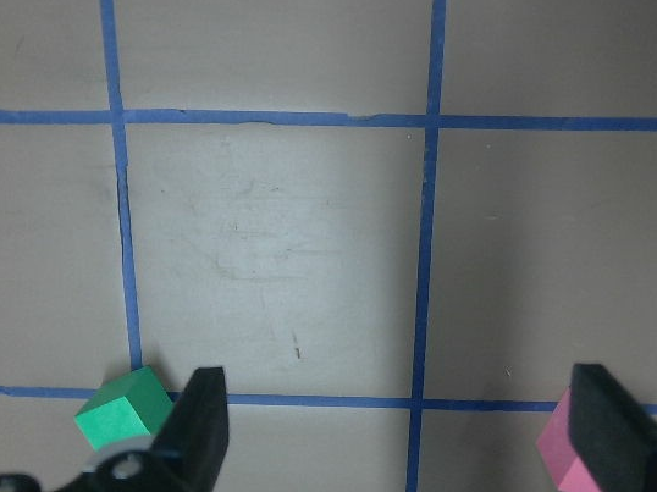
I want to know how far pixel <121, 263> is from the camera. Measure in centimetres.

47.3 centimetres

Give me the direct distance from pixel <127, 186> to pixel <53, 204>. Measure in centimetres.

6.3 centimetres

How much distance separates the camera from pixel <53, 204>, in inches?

18.2 inches

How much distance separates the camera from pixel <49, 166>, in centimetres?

45.5 centimetres

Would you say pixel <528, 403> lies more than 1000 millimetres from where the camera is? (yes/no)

no

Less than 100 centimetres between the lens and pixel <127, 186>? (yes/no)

yes

